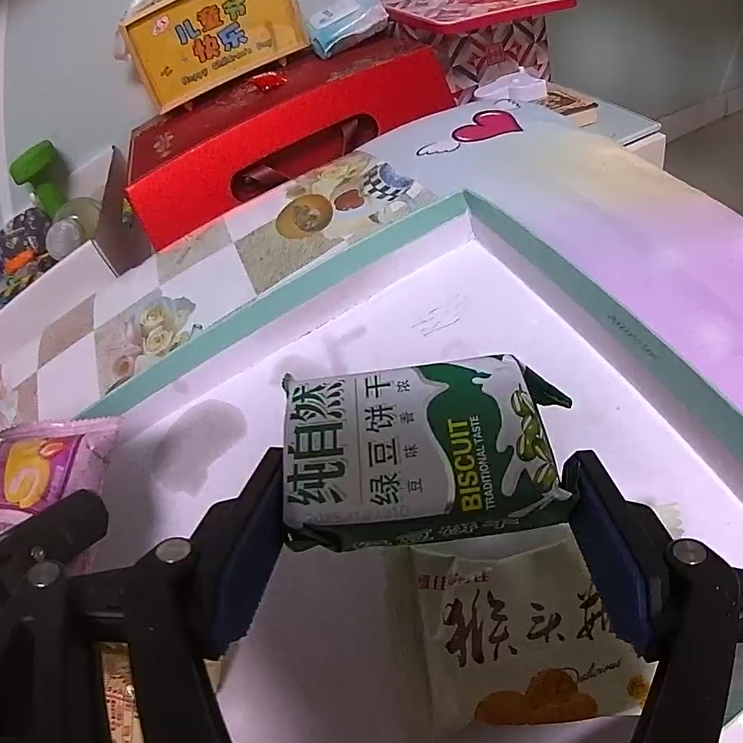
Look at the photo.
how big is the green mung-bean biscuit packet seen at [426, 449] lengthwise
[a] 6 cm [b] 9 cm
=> [a]
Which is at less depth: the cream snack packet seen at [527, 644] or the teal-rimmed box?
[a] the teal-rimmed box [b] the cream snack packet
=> [b]
